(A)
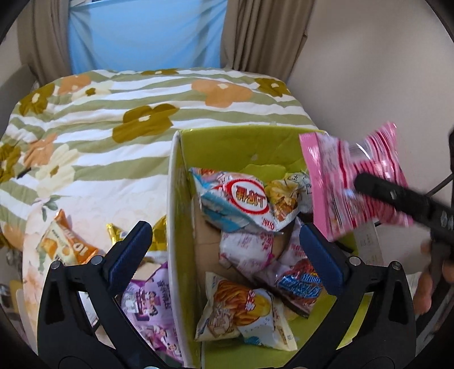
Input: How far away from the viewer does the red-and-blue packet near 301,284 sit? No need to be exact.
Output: 174mm
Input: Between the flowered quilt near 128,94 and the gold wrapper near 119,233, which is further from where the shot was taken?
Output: the flowered quilt
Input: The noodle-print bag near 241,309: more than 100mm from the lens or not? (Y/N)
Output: Y
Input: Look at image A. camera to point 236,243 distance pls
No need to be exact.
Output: 220mm
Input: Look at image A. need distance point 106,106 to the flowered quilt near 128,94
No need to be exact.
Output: 131mm
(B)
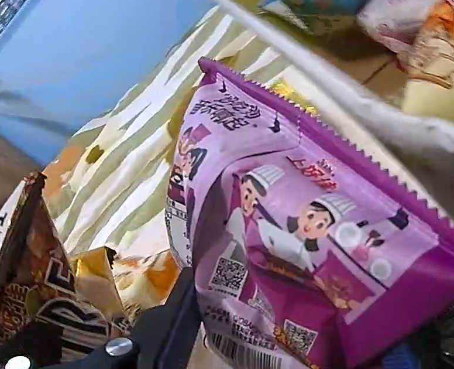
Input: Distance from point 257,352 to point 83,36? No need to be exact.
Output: 1398mm
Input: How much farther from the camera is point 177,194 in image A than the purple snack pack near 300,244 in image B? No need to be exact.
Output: 109mm
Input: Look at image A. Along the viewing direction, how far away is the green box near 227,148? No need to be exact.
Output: 260mm
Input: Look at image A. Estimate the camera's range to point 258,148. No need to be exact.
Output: 274mm
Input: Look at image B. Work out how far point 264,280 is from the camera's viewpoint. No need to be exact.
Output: 93mm
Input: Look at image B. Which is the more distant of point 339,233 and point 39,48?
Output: point 39,48
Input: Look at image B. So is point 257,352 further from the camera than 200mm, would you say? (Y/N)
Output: N
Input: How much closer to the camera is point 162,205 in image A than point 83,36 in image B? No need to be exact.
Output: 925mm
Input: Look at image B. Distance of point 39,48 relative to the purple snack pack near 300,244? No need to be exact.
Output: 1452mm
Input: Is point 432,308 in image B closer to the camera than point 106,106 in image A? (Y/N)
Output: Y
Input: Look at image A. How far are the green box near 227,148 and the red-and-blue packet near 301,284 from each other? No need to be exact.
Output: 218mm
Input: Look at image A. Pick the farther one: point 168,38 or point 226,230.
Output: point 168,38
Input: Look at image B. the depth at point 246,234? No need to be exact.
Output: 94mm
